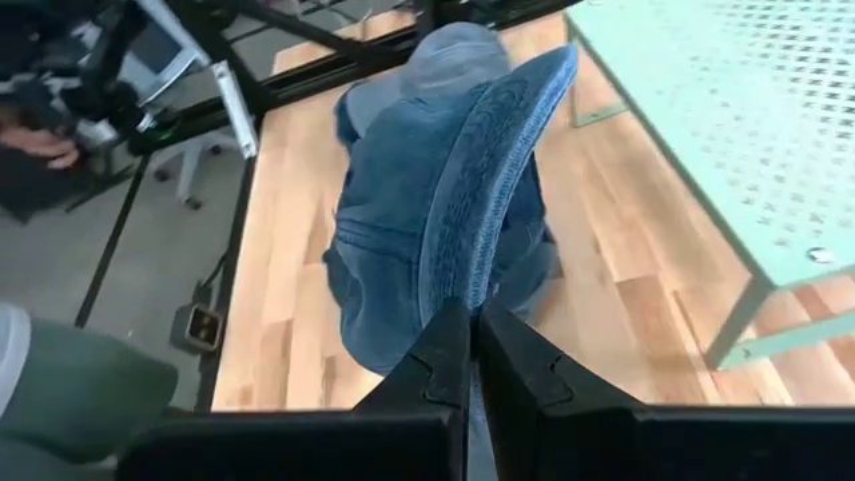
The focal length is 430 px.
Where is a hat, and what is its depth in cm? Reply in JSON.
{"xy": [458, 59], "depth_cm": 54.6}
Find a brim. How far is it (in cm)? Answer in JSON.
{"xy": [512, 112], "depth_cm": 11.1}
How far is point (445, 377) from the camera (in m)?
0.066
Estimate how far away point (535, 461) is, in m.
0.061
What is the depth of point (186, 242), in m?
2.023
